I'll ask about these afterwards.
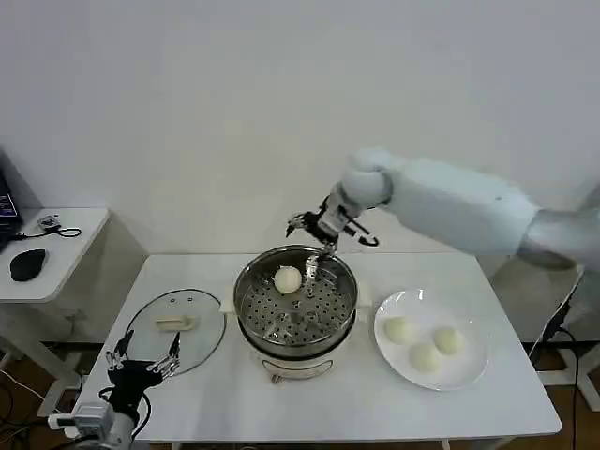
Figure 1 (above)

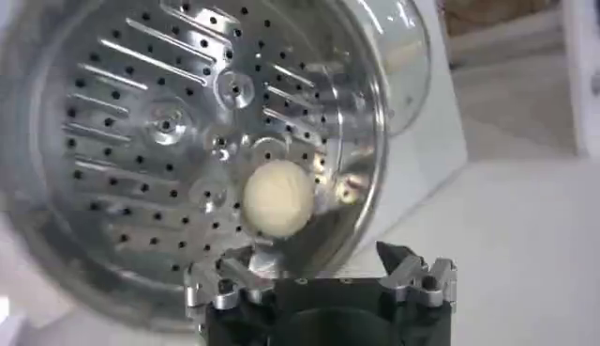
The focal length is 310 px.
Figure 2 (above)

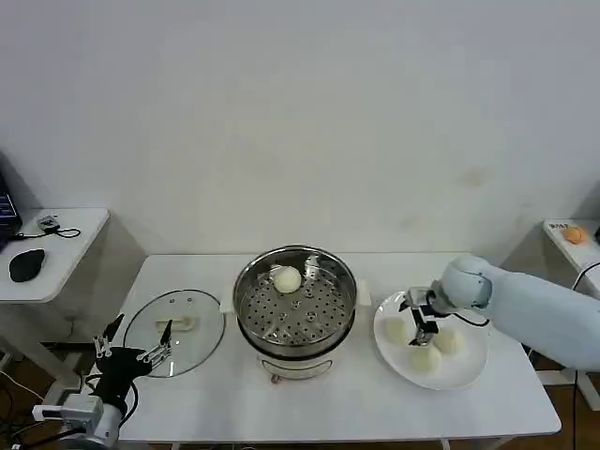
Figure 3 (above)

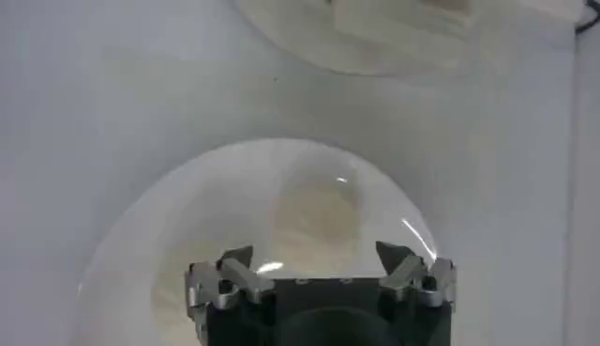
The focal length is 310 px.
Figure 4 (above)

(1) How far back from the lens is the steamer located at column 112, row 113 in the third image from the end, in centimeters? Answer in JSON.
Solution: {"value_cm": 25.0}
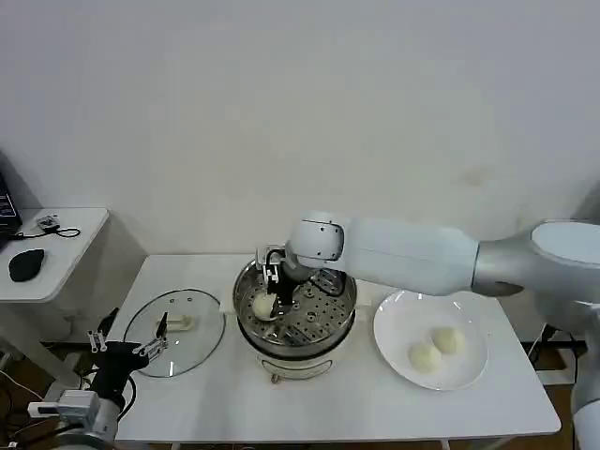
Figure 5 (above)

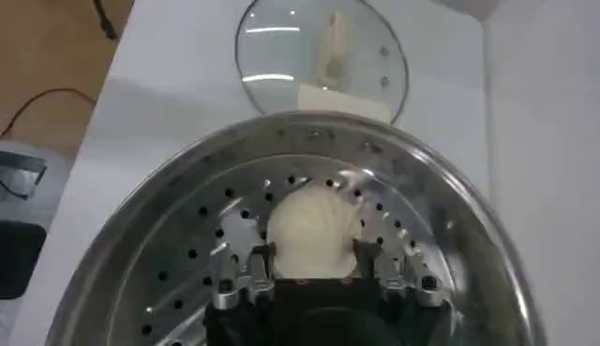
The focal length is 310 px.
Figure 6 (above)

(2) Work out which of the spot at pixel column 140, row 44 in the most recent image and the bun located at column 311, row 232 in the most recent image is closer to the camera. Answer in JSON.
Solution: {"value": "bun located at column 311, row 232 in the most recent image"}
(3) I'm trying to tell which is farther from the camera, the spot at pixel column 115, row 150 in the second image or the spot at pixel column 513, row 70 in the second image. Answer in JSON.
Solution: {"value": "spot at pixel column 513, row 70 in the second image"}
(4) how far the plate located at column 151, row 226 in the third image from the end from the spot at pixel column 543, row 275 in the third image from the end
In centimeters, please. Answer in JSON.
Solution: {"value_cm": 41.9}
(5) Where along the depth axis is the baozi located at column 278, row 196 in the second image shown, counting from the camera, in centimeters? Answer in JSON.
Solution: {"value_cm": 29.1}
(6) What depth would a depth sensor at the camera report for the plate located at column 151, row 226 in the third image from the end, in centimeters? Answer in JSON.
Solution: {"value_cm": 23.0}
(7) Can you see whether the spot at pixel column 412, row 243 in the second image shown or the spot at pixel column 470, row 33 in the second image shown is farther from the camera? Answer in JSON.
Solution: {"value": "spot at pixel column 470, row 33 in the second image shown"}
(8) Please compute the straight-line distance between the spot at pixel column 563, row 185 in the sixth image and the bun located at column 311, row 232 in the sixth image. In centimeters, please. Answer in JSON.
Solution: {"value_cm": 39.4}
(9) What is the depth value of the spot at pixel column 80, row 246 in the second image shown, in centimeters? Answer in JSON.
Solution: {"value_cm": 24.5}
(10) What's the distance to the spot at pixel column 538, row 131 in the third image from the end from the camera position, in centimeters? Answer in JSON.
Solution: {"value_cm": 36.0}
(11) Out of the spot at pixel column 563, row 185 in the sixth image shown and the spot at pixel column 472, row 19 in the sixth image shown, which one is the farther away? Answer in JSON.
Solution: {"value": "spot at pixel column 472, row 19 in the sixth image shown"}
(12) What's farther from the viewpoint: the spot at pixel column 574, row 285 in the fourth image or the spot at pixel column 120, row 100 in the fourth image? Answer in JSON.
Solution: {"value": "spot at pixel column 574, row 285 in the fourth image"}
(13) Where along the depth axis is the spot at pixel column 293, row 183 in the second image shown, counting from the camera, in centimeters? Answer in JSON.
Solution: {"value_cm": 29.8}
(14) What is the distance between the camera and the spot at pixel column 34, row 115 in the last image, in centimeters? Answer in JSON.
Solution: {"value_cm": 102.5}
